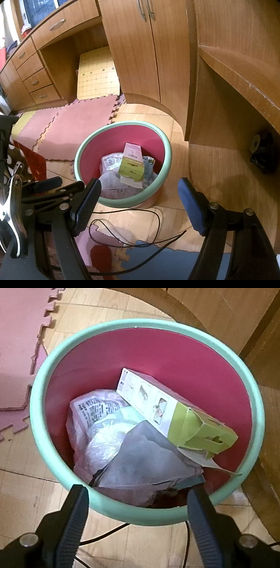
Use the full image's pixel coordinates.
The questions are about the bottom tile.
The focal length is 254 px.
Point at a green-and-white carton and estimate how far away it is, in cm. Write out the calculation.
Pixel: (176, 413)
Edge pixels: (162, 434), (184, 399)
Size in the image = √((184 − 162)² + (434 − 399)²) = 41 px
True size ≈ 4.1 cm
Depth = focal length × true size ÷ size in the image = 254 × 4.1 ÷ 41 = 25.4 cm
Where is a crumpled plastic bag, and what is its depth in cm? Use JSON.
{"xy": [101, 425], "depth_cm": 32.2}
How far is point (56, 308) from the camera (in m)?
0.649
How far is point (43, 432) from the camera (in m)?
0.212
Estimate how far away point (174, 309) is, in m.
0.641
